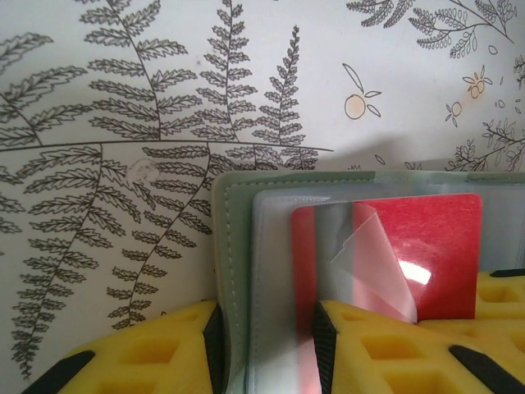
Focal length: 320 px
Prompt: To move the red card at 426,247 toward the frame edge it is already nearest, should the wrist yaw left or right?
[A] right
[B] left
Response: B

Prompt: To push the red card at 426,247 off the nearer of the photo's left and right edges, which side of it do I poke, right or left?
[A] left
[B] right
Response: A

